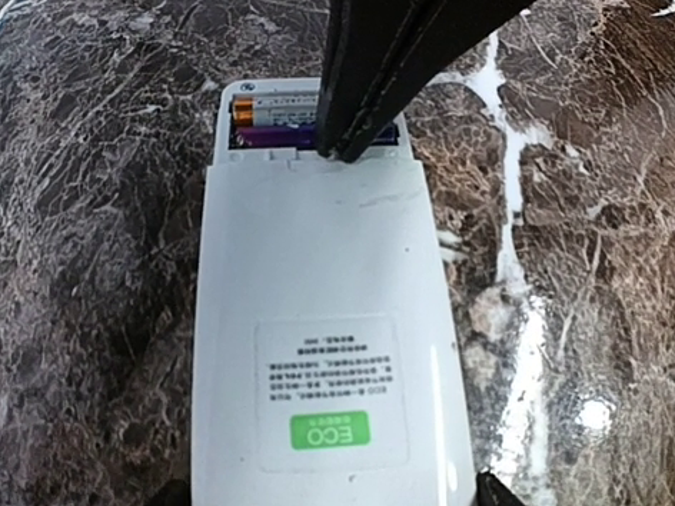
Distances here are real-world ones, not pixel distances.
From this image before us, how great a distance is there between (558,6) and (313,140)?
0.488 feet

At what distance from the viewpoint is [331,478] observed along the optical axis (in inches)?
3.34

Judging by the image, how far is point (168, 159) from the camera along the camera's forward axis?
0.138 m

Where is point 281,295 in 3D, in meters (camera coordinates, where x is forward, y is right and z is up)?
(0.102, -0.012, -0.009)

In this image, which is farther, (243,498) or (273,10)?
(273,10)

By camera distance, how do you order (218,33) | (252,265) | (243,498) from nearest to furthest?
1. (243,498)
2. (252,265)
3. (218,33)

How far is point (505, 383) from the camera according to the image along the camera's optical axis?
0.113 m

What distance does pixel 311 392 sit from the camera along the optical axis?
0.092 metres

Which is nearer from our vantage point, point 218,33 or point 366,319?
point 366,319

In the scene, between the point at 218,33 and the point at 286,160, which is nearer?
the point at 286,160

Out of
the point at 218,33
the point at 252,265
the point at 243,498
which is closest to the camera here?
the point at 243,498

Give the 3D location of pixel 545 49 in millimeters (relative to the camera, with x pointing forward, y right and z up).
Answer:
(170, 83, 80)

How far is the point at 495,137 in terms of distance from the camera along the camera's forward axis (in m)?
0.147

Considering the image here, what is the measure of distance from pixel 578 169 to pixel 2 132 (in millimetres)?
197

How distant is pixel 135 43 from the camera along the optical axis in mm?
163

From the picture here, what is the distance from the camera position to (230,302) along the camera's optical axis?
10.0cm

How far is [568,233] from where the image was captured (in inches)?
5.22

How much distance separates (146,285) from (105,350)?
0.020 meters

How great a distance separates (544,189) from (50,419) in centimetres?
15.1

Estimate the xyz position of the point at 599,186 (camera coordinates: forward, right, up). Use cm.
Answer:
(14.1, 8.4, 2.1)

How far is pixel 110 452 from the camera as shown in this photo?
0.100m

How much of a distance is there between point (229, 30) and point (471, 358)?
0.140m
